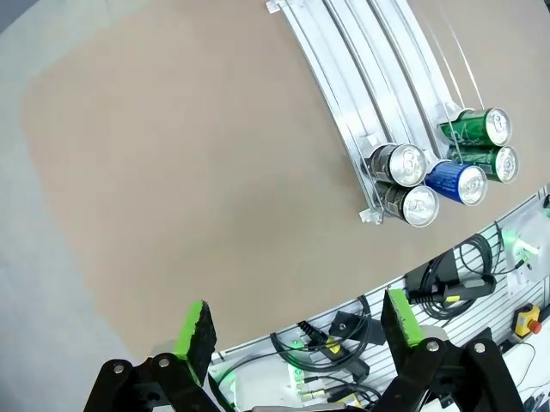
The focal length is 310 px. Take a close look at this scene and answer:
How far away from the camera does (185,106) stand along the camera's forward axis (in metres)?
0.437

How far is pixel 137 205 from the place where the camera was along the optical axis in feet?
1.510

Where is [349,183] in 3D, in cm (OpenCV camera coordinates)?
(11.6, -4.0, 47.2)

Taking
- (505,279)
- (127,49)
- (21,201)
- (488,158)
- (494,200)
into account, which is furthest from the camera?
(21,201)

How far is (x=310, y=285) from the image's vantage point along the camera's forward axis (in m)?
0.501

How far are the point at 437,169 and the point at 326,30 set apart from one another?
26.6cm

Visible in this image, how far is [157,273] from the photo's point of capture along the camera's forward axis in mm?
483

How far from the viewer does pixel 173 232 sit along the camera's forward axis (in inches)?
18.55

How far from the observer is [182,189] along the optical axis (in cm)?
46.0

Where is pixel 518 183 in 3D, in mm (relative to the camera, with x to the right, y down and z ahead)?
(496, -53, 492)

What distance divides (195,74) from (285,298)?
384mm

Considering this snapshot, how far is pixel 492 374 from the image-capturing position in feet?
0.225

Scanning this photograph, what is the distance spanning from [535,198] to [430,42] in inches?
22.88

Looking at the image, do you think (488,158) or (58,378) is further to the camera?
(58,378)

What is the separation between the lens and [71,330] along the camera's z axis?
4.307 feet

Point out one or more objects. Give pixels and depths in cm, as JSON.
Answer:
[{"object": "matte tan table", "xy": [173, 172], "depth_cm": 45.4}]

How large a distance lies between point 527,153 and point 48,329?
2.101m

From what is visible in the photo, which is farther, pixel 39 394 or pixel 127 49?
pixel 39 394
